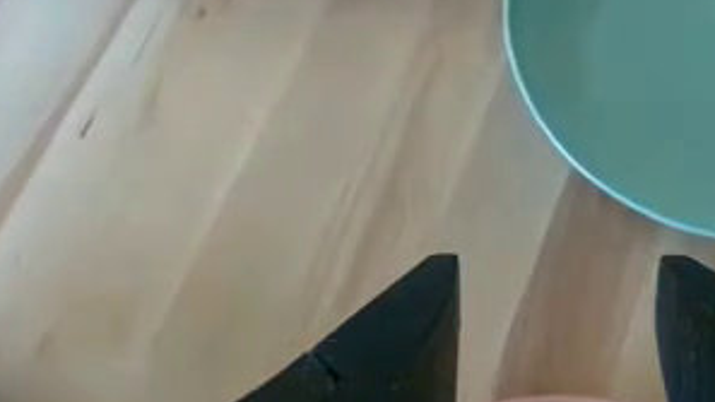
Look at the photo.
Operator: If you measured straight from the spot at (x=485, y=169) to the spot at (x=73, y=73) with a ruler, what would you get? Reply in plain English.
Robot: 200 mm
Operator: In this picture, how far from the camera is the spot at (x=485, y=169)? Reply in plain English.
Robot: About 335 mm.
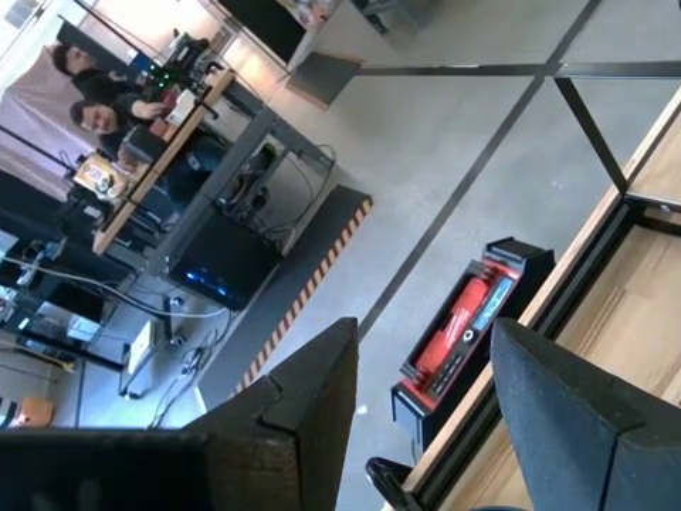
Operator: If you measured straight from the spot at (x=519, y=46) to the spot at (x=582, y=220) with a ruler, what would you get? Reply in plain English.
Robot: 1277 mm
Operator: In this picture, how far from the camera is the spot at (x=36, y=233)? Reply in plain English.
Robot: About 3621 mm.
